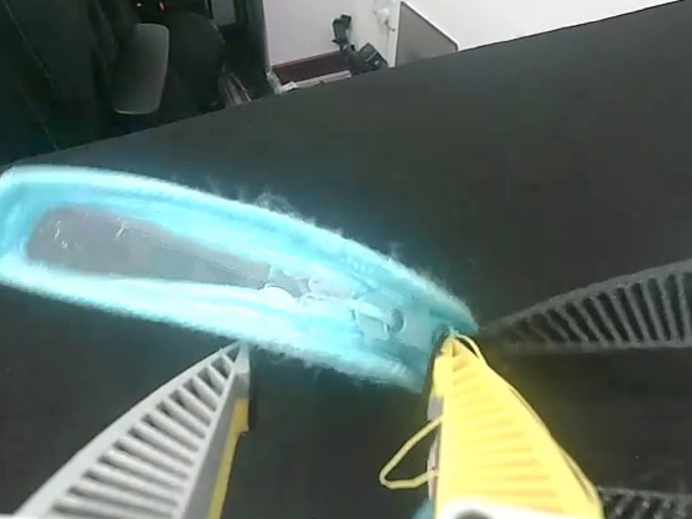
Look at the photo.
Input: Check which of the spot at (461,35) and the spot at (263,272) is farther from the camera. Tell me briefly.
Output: Looks like the spot at (461,35).
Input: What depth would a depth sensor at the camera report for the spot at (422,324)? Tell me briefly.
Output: Approximately 0.145 meters.
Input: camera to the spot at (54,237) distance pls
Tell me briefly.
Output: Close to 0.142 meters.
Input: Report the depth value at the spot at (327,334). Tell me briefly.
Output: 0.137 meters from the camera.
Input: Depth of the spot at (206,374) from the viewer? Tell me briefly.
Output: The depth is 0.129 meters.
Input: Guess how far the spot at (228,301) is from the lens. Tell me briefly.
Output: Around 0.140 meters.
